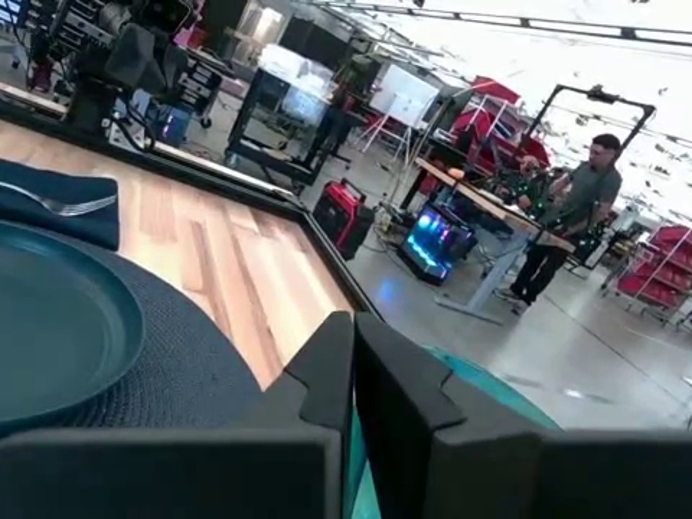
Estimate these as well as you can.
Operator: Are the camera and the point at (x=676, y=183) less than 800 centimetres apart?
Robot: Yes.
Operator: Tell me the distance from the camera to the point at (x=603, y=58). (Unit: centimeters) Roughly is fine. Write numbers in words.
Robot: Four hundred twenty-five centimetres.
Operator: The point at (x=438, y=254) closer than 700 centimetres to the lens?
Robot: Yes.
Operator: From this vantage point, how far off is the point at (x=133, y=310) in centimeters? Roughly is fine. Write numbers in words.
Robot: Thirty-three centimetres.
